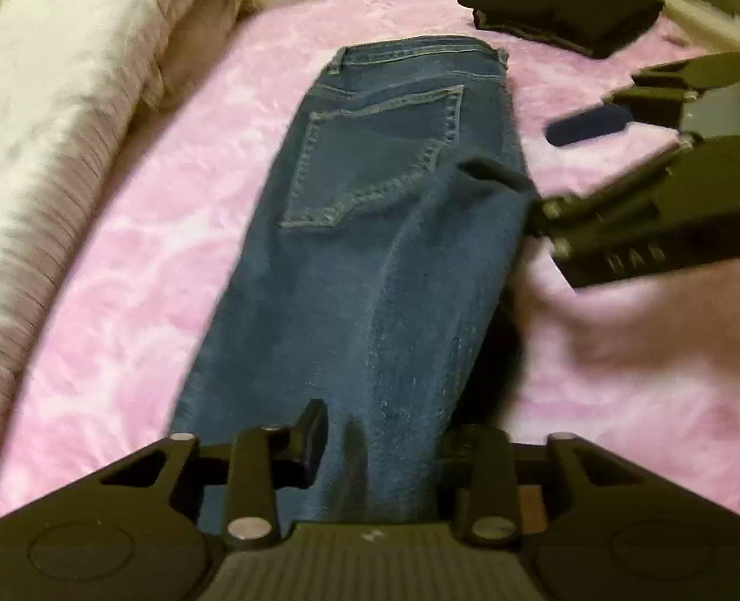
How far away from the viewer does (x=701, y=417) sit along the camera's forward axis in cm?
19.1

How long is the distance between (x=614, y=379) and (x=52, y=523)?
267mm

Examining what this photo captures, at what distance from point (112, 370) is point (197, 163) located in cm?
26.6

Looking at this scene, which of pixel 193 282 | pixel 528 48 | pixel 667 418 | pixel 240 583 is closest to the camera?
pixel 240 583

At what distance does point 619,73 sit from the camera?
40.0 cm

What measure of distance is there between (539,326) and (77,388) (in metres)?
0.381

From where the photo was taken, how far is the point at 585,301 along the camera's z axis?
251 mm

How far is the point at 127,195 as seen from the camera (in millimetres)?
440

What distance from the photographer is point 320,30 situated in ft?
2.003

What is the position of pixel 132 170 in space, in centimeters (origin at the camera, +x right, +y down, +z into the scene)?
(-31.4, -17.5, 46.8)

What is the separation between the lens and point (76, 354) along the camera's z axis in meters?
0.323

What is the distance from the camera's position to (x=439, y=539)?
0.059 metres

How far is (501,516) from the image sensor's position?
6.3cm

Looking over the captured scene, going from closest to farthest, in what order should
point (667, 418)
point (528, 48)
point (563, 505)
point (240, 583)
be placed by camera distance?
1. point (240, 583)
2. point (563, 505)
3. point (667, 418)
4. point (528, 48)

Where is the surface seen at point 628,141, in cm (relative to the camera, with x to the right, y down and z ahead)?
(25.4, -16.2, 33.4)

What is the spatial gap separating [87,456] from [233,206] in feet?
0.882

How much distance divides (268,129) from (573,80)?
37.7 centimetres

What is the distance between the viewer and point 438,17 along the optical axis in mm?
563

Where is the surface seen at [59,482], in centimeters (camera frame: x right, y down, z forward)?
(-26.3, 14.8, 25.3)

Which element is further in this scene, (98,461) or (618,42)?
(618,42)

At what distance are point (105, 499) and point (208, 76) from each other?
70.2cm

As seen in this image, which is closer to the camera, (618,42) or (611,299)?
(611,299)

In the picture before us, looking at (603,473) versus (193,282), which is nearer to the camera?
(603,473)
